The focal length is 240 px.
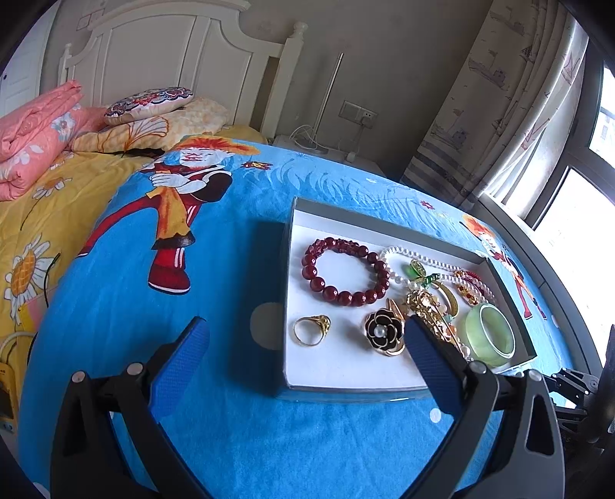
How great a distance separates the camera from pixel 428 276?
0.22m

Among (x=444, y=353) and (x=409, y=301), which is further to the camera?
(x=409, y=301)

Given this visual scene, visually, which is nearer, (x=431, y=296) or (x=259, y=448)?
(x=259, y=448)

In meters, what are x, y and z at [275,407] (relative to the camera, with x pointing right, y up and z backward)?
(-0.017, -0.086, -0.111)

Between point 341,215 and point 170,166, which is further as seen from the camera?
point 170,166

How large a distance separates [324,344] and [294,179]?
9.33 inches

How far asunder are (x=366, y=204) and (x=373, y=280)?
0.505 ft

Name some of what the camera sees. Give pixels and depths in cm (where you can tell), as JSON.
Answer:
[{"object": "gold ring", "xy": [312, 330]}, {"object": "pearl necklace", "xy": [437, 263]}, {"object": "white headboard", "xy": [173, 58]}, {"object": "red bead bracelet", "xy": [344, 276]}, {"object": "black flower brooch", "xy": [384, 332], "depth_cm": 14.6}, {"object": "grey tray", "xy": [384, 225], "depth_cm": 24.1}]

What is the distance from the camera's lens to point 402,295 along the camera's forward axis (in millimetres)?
203

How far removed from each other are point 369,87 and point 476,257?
96.1 cm

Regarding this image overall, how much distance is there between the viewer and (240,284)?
166mm

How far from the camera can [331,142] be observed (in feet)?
3.41

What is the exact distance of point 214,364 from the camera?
4.66 inches

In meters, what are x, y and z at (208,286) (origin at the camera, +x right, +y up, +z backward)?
(-0.069, -0.024, -0.156)

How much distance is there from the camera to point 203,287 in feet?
0.51

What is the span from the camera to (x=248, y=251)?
0.630 ft

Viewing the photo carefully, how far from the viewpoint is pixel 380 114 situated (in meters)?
0.94

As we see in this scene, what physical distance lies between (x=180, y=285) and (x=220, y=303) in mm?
32
